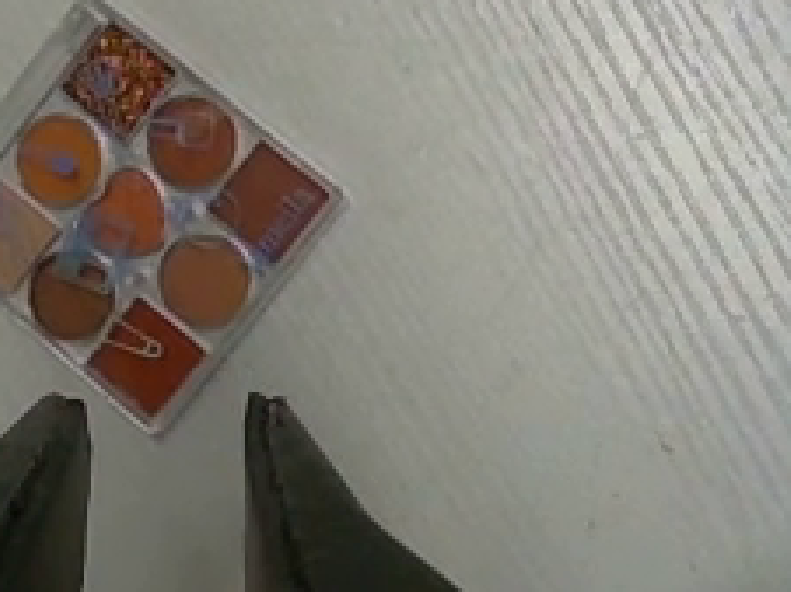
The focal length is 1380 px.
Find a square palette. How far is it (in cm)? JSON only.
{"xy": [124, 204], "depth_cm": 29.3}
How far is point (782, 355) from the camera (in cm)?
27.2
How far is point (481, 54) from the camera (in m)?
0.282
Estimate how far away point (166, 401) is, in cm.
29.3
